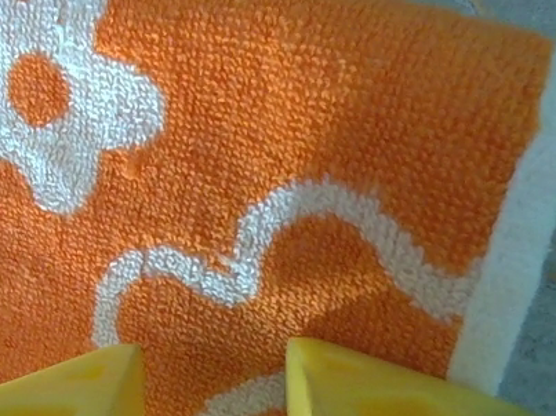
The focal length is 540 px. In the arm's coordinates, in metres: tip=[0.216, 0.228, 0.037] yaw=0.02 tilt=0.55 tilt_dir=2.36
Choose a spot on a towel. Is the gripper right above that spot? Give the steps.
Towel: pixel (46, 156)
Going straight down, the gripper lands at: (230, 351)
Gap right in the image ≈ -0.039 m
Gap up in the image ≈ 0.037 m
Image right, in the arm's axes = (cos(yaw), sin(yaw)) = (cos(0.02), sin(0.02)) = (1.000, 0.020)
Image up, in the arm's axes = (-sin(yaw), cos(yaw)) = (-0.020, 1.000)
Move = gap right × image right + gap up × image up = -0.039 × (1.000, 0.020) + 0.037 × (-0.020, 1.000) = (-0.040, 0.036) m
New position = tip + move = (0.216, 0.228) + (-0.040, 0.036) = (0.176, 0.264) m
Length of the move = √((-0.040)² + 0.036²) = 0.054 m
Lined up (within 0.02 m)? 0.054 ≥ 0.02, so no
